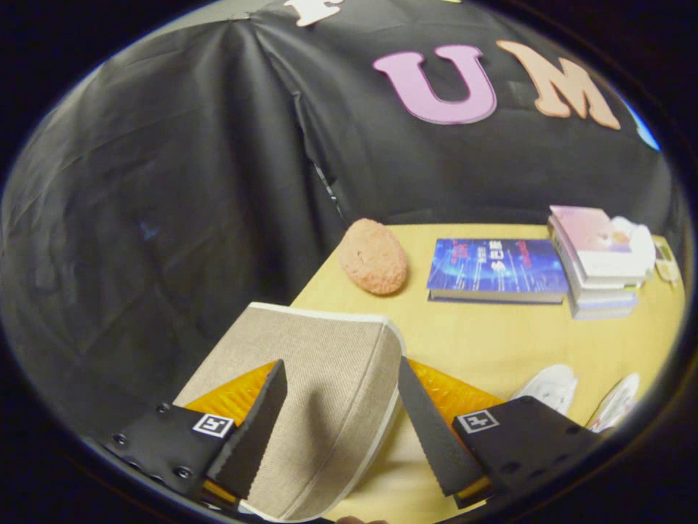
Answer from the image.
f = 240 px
### With the yellow table at [502, 342] as zero, what's the depth of the blue book at [498, 269]? (Unit: millimeters) Answer in JSON.
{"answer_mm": 85}

### How far off is the point at [467, 169] from whoever took this picture? (Unit: millimeters) Answer in JSON.
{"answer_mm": 589}

### Which lies at the greater depth: the point at [504, 371] or the point at [232, 409]? Answer in JSON.
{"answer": "point at [504, 371]"}

### depth of the point at [236, 405]
(Unit: millimeters) Answer in JSON.
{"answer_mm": 80}

